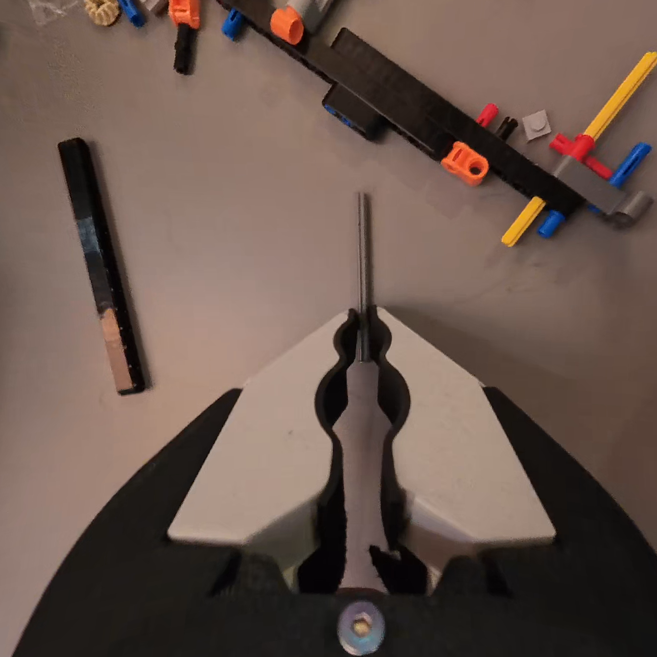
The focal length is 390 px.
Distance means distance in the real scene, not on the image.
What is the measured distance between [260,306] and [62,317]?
88mm

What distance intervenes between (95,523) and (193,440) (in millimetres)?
21

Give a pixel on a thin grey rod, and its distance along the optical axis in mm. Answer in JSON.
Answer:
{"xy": [363, 250], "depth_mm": 151}

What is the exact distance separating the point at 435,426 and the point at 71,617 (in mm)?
66

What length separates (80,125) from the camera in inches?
6.91

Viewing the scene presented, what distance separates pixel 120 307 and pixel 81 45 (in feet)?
0.340

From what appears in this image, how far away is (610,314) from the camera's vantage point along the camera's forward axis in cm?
13.5

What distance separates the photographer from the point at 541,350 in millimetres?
140

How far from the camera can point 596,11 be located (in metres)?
0.134

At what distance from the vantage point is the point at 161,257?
171 millimetres

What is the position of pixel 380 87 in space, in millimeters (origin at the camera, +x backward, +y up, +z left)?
(-141, 82, -19)

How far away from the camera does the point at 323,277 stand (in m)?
0.157

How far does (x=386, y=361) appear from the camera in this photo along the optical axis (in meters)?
0.104

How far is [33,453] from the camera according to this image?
18.6 centimetres

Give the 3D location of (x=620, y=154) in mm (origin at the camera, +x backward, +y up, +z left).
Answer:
(-133, 61, -103)
